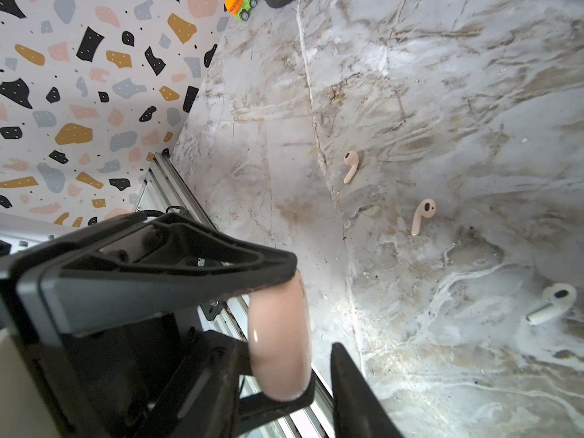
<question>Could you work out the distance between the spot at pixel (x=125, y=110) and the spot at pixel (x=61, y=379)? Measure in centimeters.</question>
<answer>About 57 centimeters apart.</answer>
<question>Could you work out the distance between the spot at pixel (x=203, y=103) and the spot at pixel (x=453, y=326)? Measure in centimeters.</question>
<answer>About 51 centimeters apart.</answer>
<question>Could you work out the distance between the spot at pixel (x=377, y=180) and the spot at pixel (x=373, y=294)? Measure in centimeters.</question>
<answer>About 11 centimeters apart.</answer>
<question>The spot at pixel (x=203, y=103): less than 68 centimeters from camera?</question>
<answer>Yes.</answer>
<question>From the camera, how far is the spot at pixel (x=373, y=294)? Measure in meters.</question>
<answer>Close to 0.24 meters.</answer>
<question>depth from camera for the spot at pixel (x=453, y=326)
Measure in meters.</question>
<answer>Close to 0.20 meters.</answer>
